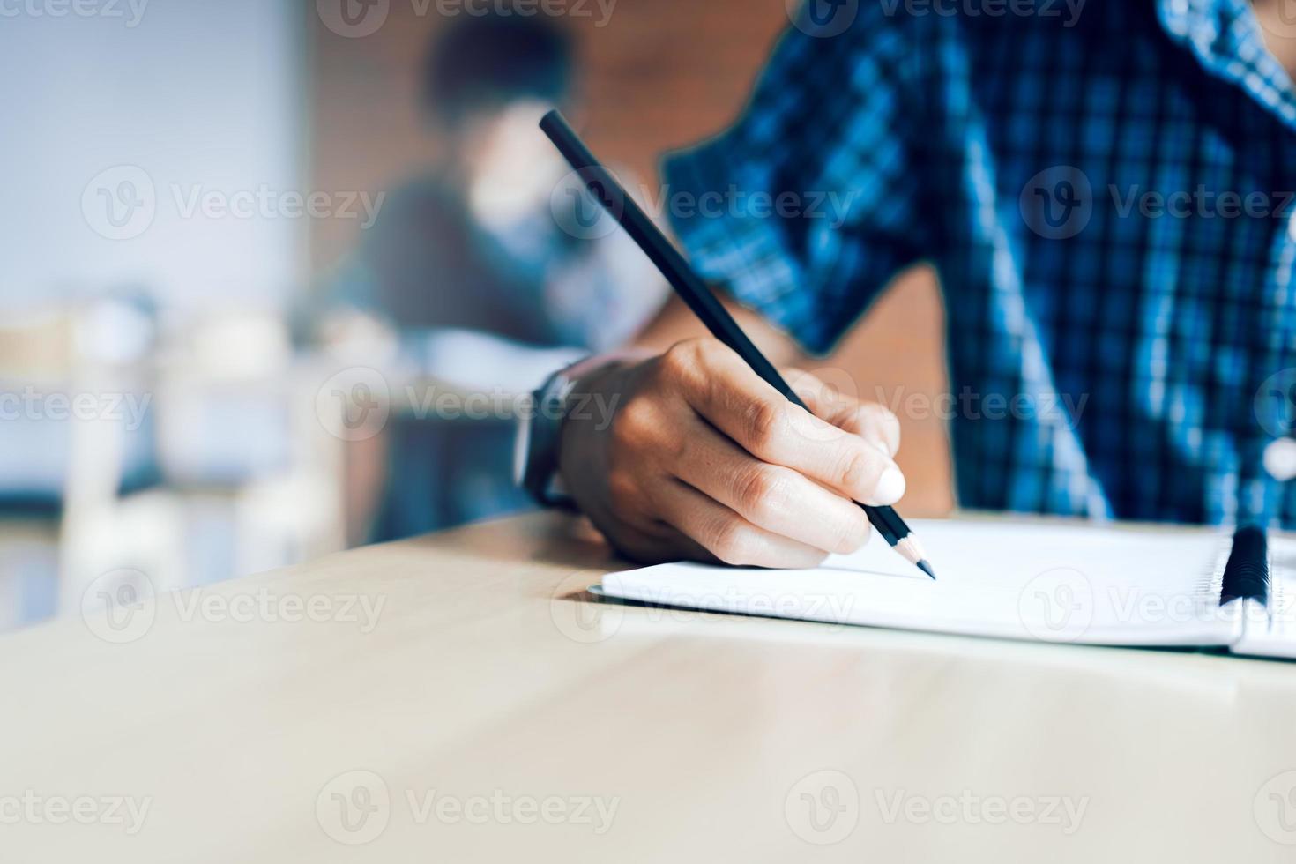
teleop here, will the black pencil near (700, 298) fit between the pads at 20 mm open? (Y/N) Y.
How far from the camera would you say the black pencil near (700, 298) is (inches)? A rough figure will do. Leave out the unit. 17
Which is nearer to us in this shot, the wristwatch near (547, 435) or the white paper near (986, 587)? white paper
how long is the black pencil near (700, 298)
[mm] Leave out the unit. 168
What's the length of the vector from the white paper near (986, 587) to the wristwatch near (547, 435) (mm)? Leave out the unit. 181
